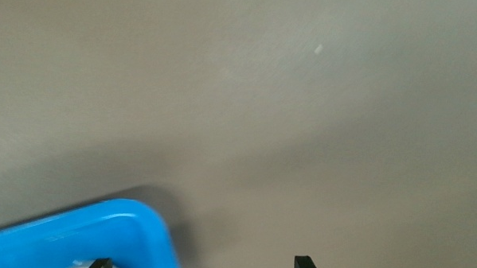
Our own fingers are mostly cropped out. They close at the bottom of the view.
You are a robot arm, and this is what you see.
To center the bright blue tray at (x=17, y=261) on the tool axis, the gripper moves 16.8 cm to the left and 4.9 cm down.
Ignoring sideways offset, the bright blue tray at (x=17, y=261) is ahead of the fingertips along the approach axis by 9.9 cm.
